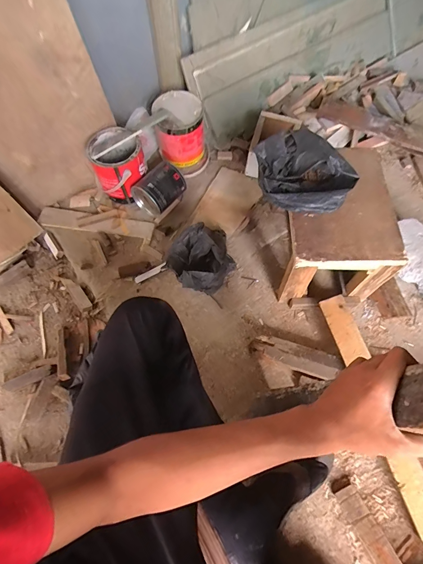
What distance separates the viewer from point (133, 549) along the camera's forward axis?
1.149 feet

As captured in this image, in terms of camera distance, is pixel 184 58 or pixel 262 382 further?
pixel 184 58

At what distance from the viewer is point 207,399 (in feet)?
1.77

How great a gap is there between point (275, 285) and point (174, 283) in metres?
0.28

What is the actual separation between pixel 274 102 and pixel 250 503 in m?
1.17

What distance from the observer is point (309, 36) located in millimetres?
1107

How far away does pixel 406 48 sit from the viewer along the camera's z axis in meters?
1.29

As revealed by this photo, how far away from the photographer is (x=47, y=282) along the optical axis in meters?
0.91

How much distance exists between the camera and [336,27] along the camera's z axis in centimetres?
114.4

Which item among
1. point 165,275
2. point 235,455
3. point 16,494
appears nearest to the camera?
point 16,494

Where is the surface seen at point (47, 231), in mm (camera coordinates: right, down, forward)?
(-498, -154, 956)

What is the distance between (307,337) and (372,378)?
467 millimetres

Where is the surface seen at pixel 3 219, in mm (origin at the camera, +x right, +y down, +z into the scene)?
(-572, -173, 865)

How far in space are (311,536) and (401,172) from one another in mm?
1037

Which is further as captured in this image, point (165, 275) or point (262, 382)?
point (165, 275)

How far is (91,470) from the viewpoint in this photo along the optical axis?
31.3 centimetres

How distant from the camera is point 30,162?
83.3 centimetres

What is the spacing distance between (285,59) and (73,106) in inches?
28.58

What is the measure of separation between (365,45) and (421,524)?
151.6 centimetres

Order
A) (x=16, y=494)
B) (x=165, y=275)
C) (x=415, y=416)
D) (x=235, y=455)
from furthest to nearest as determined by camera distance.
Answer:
1. (x=165, y=275)
2. (x=235, y=455)
3. (x=415, y=416)
4. (x=16, y=494)

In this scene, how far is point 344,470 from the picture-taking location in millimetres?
663

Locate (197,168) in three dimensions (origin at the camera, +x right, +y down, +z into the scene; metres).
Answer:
(-0.045, -0.374, 1.034)

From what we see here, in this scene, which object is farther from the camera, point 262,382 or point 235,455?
point 262,382
